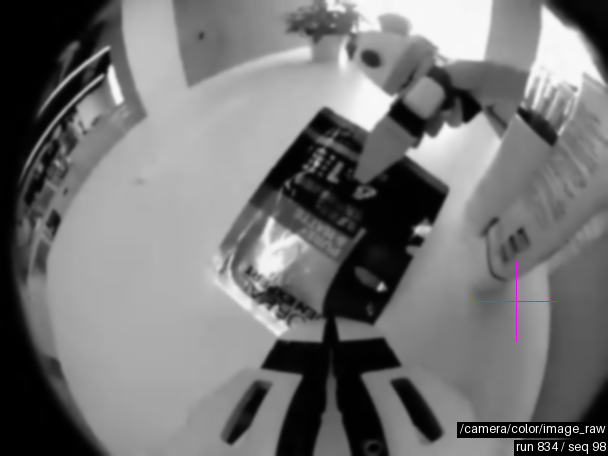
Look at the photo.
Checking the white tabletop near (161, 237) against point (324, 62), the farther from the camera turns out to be point (324, 62).
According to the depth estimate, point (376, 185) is 6.2 inches from the camera.
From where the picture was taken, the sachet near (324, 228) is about 6.0 inches away.
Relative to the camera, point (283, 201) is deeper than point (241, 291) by 1.1 inches.
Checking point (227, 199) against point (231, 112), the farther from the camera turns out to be point (231, 112).
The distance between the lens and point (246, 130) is 10.1 inches.
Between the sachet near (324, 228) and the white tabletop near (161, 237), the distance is 6.6 inches.
